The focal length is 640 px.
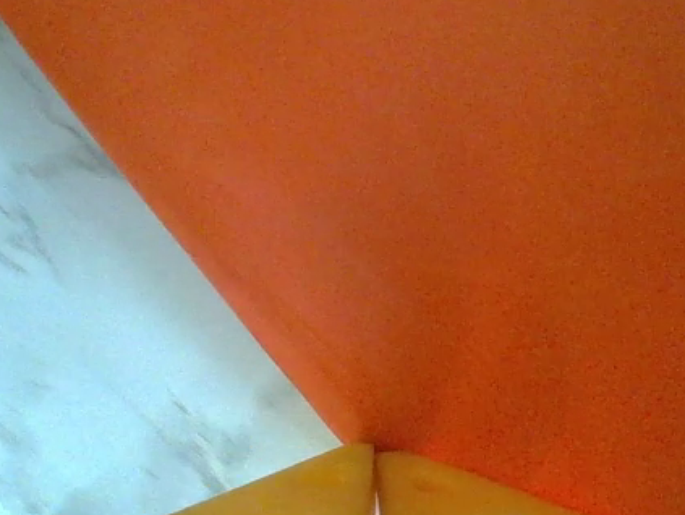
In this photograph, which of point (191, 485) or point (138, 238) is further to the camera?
point (191, 485)

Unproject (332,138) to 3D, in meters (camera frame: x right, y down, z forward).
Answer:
(-0.001, -0.013, 0.069)

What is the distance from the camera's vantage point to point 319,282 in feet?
0.264

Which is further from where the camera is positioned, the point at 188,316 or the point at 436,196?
the point at 188,316

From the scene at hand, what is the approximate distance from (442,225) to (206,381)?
0.052 metres

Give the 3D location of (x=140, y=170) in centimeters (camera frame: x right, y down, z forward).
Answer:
(-2.7, -1.2, 8.6)

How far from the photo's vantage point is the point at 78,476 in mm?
147

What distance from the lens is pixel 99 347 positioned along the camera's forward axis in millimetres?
112

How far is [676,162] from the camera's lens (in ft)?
0.174

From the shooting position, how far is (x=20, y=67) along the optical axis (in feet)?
0.284

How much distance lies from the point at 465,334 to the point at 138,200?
48 mm

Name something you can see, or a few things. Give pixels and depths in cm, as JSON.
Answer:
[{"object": "paper", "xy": [541, 130], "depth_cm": 5.7}]

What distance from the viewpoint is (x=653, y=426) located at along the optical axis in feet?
0.223

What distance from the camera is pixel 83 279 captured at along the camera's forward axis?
103 millimetres

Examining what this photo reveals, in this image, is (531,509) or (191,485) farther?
(191,485)

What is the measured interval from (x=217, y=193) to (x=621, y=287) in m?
0.048

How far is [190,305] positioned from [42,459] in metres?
0.085

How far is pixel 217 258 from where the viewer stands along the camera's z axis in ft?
0.285
